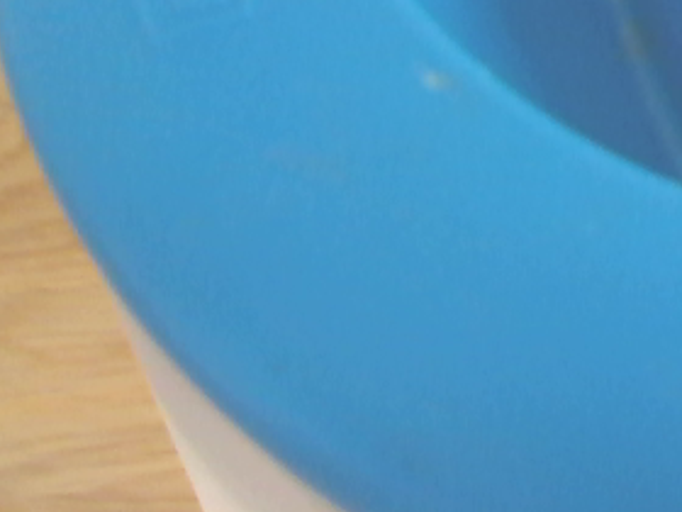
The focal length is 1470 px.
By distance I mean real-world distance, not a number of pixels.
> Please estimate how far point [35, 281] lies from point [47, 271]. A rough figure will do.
about 4 millimeters
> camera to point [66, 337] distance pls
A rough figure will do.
about 370 millimeters
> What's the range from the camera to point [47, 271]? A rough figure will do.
about 377 millimeters
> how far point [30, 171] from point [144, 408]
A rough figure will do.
about 71 millimeters
